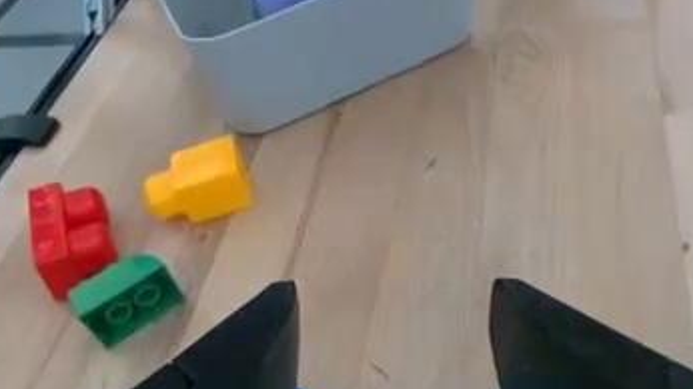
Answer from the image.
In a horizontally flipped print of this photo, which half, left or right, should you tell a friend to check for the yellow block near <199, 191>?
right
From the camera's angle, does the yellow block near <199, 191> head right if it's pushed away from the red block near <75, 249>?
yes
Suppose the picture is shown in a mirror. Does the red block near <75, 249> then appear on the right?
yes
